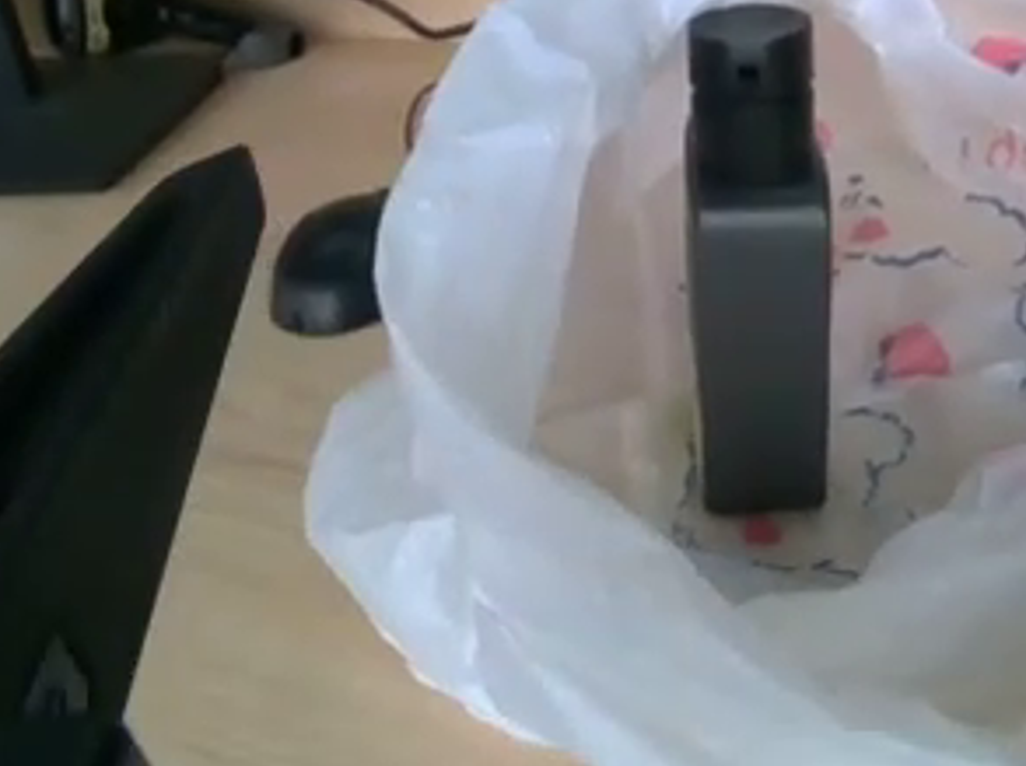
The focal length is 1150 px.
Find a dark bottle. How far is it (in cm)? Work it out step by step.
Pixel: (761, 299)
Opposite edges: (759, 5), (759, 512)
Size in pixels = 512 - 5 = 507 px
Real size ≈ 13.8 cm
Depth = focal length * real size / size in pixels = 1150 * 13.8 / 507 = 31.3 cm
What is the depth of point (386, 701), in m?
0.276
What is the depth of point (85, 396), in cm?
8.4
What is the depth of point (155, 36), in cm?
76.3
